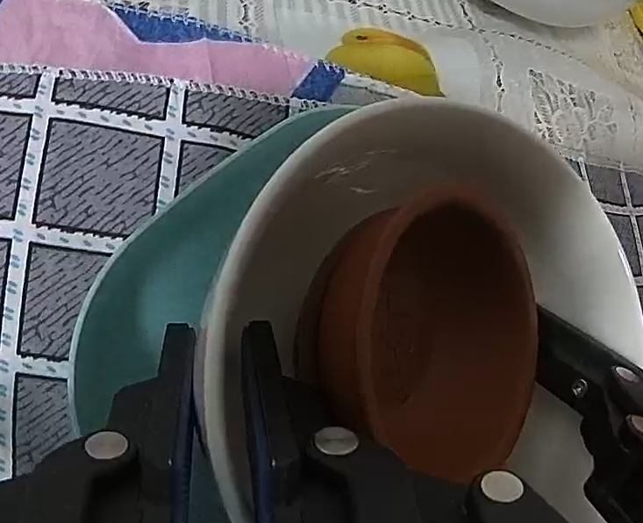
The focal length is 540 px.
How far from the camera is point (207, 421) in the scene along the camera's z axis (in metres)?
0.092

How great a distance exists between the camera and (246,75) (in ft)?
0.585

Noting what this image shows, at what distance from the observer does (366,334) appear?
0.313ft

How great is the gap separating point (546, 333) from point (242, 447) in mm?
90

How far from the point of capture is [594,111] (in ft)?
0.909

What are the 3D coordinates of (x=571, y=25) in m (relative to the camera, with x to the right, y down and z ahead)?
(0.147, -0.125, 0.260)

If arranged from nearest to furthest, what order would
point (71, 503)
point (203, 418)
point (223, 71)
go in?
point (71, 503) → point (203, 418) → point (223, 71)

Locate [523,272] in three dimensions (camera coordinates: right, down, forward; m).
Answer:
(0.053, 0.004, 0.136)

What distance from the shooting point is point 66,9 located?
0.158 meters

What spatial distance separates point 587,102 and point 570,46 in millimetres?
50

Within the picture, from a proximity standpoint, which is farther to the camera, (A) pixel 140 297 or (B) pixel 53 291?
(B) pixel 53 291

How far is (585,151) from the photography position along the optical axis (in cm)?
26.8

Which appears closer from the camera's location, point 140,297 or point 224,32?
point 140,297

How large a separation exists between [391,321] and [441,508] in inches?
2.58

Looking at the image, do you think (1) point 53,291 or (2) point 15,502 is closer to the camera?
(2) point 15,502

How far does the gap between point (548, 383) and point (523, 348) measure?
0.048 feet

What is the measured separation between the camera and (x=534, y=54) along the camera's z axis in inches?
10.45

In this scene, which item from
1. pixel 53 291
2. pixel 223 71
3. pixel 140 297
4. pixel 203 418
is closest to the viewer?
pixel 203 418

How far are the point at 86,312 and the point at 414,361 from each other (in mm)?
83

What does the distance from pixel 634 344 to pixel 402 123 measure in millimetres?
92

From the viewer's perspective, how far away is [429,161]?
0.448 ft

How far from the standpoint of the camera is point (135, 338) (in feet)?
0.394

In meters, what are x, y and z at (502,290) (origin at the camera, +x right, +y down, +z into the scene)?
(0.048, 0.008, 0.137)
